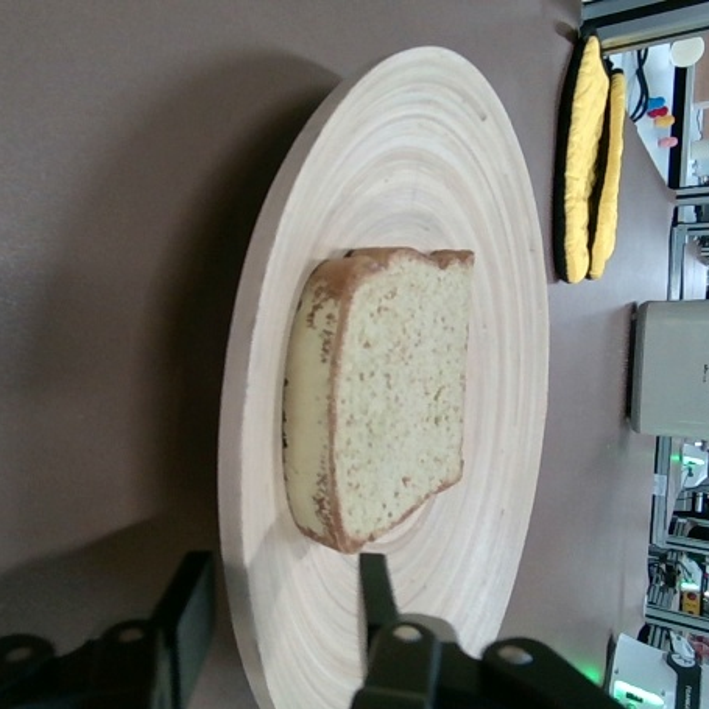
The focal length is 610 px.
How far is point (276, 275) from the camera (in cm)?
15.7
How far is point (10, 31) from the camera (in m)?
0.140
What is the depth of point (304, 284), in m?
0.194
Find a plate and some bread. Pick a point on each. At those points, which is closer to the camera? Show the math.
Plate: pixel (405, 159), depth ≈ 24.4 cm
Bread: pixel (374, 380), depth ≈ 20.9 cm
Depths: 20.9 < 24.4
Closer: bread
